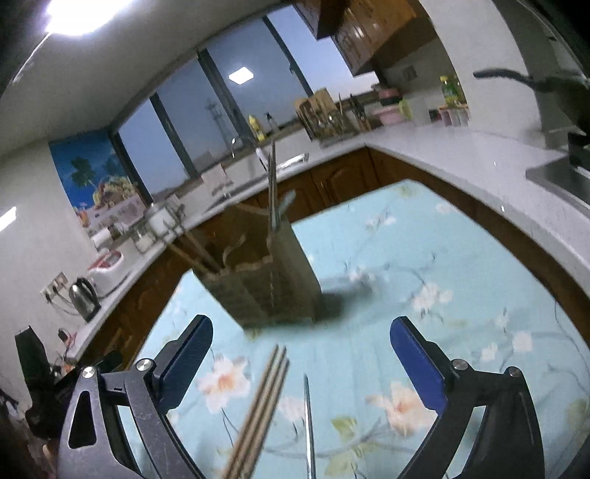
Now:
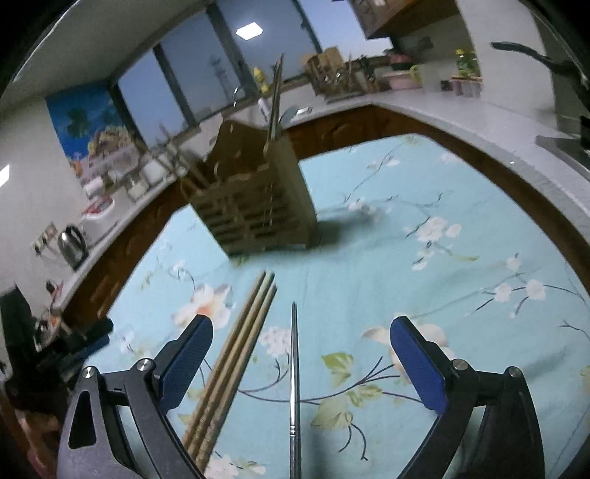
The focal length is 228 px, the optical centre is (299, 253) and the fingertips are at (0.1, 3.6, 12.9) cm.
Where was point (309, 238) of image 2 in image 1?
[315, 311]
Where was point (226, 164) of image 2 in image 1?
[233, 252]
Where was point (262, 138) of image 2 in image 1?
[264, 224]
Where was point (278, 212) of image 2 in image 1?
[285, 294]
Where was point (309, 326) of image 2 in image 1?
[319, 395]
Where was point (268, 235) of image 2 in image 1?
[277, 312]
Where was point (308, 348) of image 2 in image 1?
[319, 414]
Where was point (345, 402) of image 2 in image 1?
[351, 455]
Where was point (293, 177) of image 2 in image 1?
[296, 262]
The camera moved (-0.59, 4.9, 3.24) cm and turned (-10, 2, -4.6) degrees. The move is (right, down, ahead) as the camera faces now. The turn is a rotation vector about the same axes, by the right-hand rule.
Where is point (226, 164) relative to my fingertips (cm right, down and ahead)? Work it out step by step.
In image 1: (233, 252)
Lens distortion: too large to triangulate
Depth ≈ 25.5 cm
Right of the camera ≈ -8.9 cm
Down from the camera ≈ -10.9 cm
Offset = (right, down, depth) − fingertips = (-8.9, -10.9, 25.5) − (0.1, 3.6, 12.9) = (-9.0, -14.5, 12.6) cm
Is that point where the fingertips would close? no
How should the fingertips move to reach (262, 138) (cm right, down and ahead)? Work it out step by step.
In image 1: (264, 224)
Lens distortion: too large to triangulate
Depth ≈ 26.4 cm
Right of the camera ≈ -4.8 cm
Down from the camera ≈ -14.8 cm
Offset = (right, down, depth) − fingertips = (-4.8, -14.8, 26.4) − (0.1, 3.6, 12.9) = (-4.9, -18.4, 13.5) cm
Is that point where the fingertips would close? no
